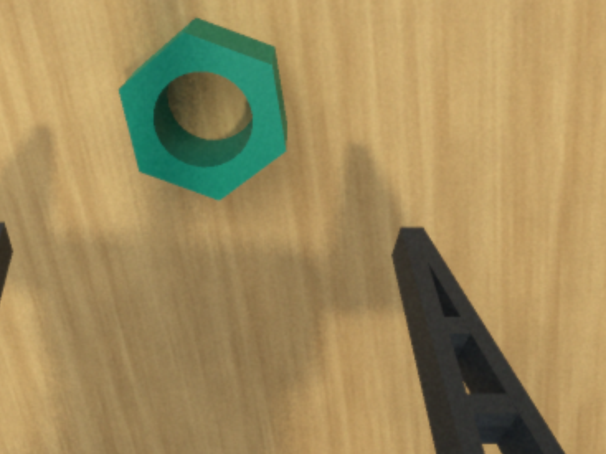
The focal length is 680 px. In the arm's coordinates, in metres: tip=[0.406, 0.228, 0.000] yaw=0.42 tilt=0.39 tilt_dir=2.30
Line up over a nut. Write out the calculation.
Nut: at (190, 151)
Where the gripper would land: (221, 173)
Offset right in the picture ≈ -0.010 m
Offset up in the picture ≈ 0.002 m
Picture right, in the arm's axes = (cos(yaw), sin(yaw)) = (cos(0.42), sin(0.42)) = (0.913, 0.408)
Picture up, in the arm's axes = (-sin(yaw), cos(yaw)) = (-0.408, 0.913)
Move = offset right * picture right + offset up * picture up = -0.010 * (0.913, 0.408) + 0.002 * (-0.408, 0.913) = (-0.010, -0.002) m
New position = tip + move = (0.406, 0.228) + (-0.010, -0.002) = (0.396, 0.226) m
Distance to move = sqrt((-0.010)^2 + (-0.002)^2) = 0.010 m
Lined up to begin with (within 0.02 m)? 0.010 < 0.02, so yes
